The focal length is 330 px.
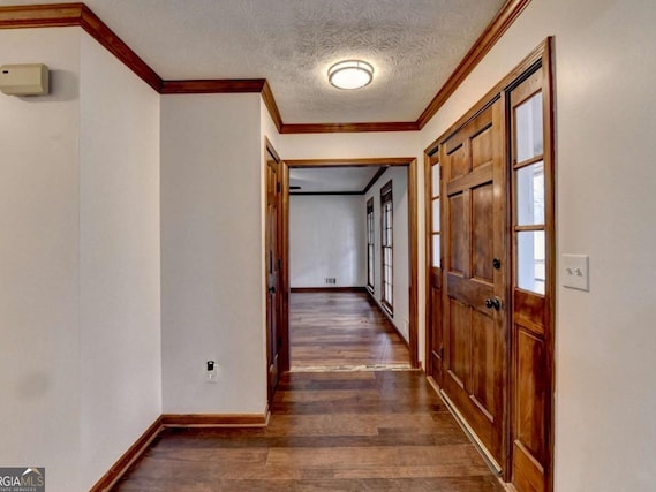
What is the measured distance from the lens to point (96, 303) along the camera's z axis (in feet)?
5.60

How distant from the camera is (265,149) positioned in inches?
99.0

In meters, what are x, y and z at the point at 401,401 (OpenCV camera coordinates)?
(0.59, 1.23, 2.60)

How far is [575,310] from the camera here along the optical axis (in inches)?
46.9

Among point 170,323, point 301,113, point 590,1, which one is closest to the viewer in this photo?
point 590,1

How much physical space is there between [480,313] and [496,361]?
1.02ft

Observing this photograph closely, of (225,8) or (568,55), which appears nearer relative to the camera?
(568,55)

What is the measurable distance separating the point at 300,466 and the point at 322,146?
256 cm

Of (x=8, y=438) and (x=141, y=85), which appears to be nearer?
(x=8, y=438)

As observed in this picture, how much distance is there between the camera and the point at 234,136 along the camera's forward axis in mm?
2336

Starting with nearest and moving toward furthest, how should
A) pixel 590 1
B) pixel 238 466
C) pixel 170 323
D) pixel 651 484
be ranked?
1. pixel 651 484
2. pixel 590 1
3. pixel 238 466
4. pixel 170 323

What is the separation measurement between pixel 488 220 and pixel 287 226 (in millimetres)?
1823

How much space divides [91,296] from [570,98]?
7.43ft

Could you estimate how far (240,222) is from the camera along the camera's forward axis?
234 cm

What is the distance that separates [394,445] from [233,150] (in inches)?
87.3

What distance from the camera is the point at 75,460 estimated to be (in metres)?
1.60

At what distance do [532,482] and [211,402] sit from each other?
196 cm

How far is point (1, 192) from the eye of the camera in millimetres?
1598

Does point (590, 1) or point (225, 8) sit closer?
point (590, 1)

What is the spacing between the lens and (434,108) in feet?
8.78

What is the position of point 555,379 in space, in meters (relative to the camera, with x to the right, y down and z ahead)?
(0.92, 0.54, 1.30)

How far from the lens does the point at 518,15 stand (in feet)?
4.90

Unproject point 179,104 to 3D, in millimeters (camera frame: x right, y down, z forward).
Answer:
(-1032, -990, 2351)
